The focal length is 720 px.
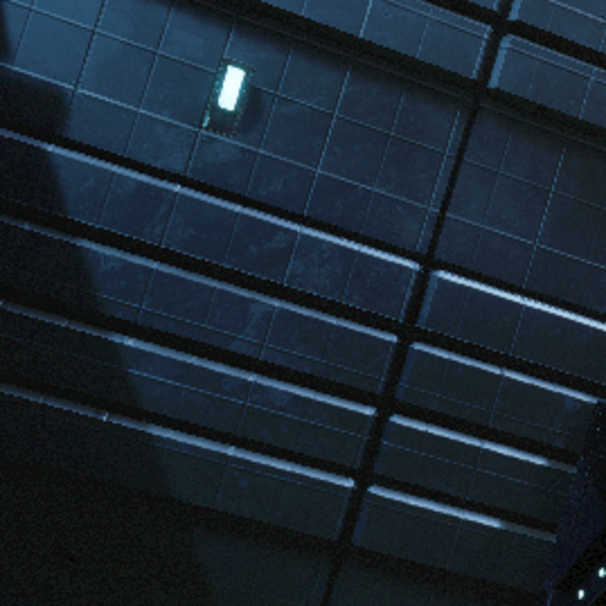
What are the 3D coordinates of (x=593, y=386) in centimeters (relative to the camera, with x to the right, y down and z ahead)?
(382, 109, 914)

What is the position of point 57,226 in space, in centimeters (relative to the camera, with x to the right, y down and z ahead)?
(-287, -90, 881)

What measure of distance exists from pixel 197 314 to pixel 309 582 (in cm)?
363

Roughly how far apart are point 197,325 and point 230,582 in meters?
3.21

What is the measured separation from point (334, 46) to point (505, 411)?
5.09m

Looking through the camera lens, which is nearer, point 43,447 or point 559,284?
point 43,447

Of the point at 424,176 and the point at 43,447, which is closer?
the point at 43,447

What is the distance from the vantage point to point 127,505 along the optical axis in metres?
8.85

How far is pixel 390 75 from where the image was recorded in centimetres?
912

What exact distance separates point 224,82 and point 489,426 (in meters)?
5.40

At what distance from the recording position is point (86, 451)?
8.62 metres

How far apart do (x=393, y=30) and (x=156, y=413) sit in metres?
5.49

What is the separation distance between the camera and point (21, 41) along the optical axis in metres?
8.80

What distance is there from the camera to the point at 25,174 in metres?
8.58

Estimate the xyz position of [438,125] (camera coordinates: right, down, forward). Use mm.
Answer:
(1765, -2278, 9168)

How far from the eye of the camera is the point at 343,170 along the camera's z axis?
357 inches

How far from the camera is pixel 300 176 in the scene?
9.03m

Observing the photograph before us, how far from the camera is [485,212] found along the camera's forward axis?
9208 mm

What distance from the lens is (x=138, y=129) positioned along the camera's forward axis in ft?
29.2

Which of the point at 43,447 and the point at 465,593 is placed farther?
the point at 465,593

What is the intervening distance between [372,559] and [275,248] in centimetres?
411
